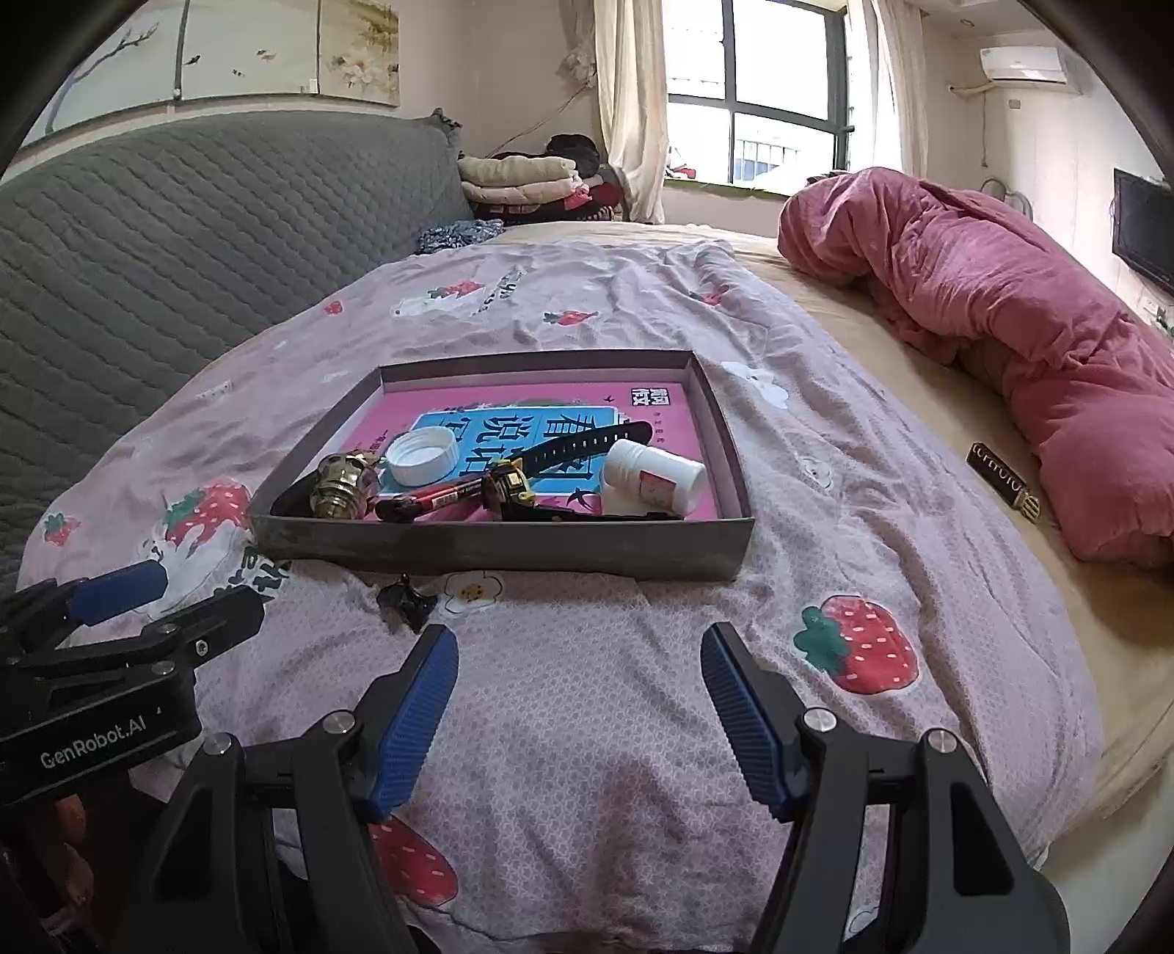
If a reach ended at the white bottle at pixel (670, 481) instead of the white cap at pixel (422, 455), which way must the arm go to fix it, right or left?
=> left
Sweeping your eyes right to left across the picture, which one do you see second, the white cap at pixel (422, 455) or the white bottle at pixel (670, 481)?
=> the white cap
